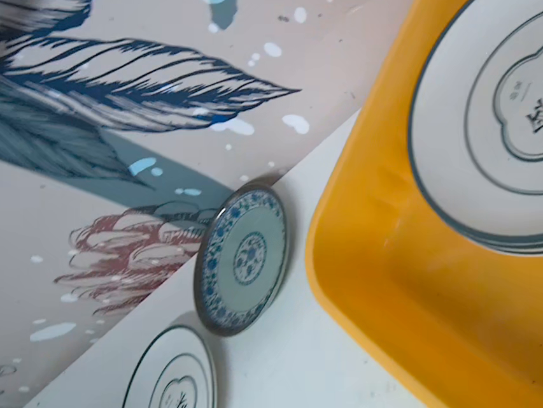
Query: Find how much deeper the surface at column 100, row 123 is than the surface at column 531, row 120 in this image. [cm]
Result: 22.8
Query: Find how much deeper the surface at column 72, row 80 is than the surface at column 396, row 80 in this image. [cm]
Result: 12.2
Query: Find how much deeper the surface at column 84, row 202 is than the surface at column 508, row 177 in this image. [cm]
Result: 30.1
